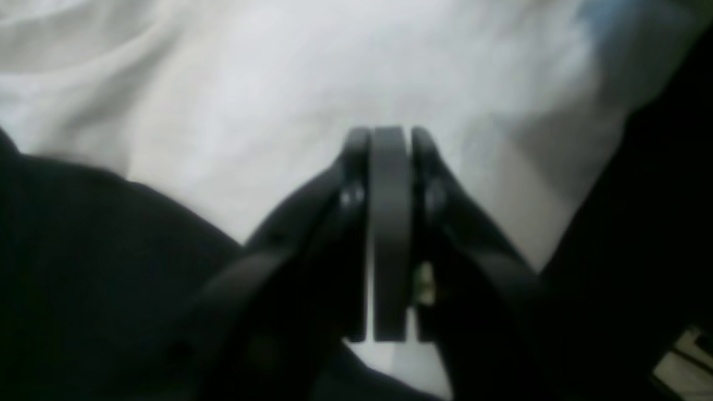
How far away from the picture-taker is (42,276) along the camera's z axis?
250mm

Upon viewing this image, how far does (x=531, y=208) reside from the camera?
18.6 centimetres

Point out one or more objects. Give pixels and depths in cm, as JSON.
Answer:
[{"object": "T-shirt", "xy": [356, 14], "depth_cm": 19.9}]

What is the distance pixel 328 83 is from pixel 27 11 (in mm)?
150

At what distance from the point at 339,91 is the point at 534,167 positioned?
0.083 m

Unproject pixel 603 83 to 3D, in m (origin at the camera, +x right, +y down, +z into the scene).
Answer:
(0.089, -0.042, 0.175)

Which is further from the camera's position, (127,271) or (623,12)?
(127,271)

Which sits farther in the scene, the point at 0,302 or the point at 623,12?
the point at 0,302

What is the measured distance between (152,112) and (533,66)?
0.162 meters

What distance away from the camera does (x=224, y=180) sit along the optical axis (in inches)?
8.70

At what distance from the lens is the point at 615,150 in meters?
0.178

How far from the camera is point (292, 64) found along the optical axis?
0.685ft

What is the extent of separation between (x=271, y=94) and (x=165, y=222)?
0.075 meters

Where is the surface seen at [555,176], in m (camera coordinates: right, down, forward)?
(0.075, -0.009, 0.183)

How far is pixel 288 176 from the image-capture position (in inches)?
8.39

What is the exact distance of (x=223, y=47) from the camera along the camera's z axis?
0.216m

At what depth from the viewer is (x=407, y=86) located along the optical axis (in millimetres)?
196
